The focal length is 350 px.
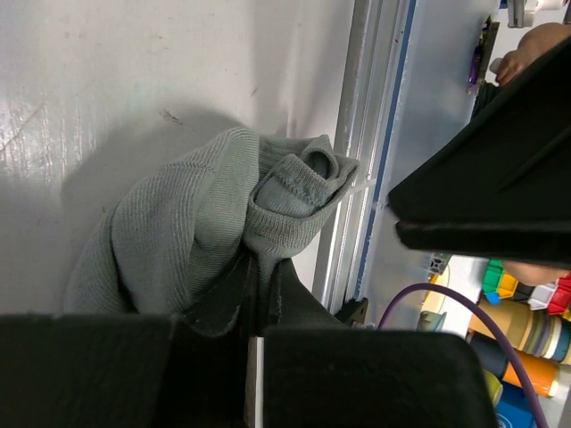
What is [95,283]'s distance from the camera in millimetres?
90

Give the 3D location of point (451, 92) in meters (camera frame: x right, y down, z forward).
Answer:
(0.206, -0.153, 0.426)

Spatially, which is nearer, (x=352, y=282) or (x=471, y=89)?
(x=352, y=282)

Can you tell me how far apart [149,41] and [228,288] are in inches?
2.74

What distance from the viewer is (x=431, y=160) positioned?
0.129 meters

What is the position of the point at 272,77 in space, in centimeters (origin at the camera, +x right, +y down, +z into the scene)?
(-0.5, -5.5, 13.8)

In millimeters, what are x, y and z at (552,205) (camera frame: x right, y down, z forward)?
(82, -3, 106)

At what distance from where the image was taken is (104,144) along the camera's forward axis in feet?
0.292

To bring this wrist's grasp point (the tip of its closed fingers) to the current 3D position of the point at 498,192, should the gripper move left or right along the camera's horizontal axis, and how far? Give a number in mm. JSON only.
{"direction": "right", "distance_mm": 77}

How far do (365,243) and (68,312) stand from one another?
234 millimetres

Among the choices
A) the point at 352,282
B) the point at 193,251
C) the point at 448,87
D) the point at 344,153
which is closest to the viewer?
the point at 193,251

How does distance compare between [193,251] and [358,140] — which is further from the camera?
[358,140]

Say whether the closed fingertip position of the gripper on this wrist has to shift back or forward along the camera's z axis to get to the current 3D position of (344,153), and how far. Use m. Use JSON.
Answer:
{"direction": "forward", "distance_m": 0.066}

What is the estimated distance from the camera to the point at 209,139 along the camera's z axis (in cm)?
11.9

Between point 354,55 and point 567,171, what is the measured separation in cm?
12.4

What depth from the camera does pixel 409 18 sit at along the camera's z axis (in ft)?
0.787

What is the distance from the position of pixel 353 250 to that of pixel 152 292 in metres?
0.201

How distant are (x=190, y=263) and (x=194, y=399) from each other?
0.067m

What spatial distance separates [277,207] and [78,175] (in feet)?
0.214

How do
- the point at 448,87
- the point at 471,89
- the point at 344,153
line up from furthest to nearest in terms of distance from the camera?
the point at 471,89
the point at 448,87
the point at 344,153

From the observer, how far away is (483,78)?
0.512 meters

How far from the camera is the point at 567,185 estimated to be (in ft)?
0.348

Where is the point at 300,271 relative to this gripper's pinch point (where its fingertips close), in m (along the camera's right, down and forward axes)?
(0.015, 0.015, 0.059)

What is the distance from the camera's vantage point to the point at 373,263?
1.049 ft

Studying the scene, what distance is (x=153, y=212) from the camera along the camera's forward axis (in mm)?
93

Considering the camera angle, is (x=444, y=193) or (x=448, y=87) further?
(x=448, y=87)

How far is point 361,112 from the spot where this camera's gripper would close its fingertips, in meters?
0.121
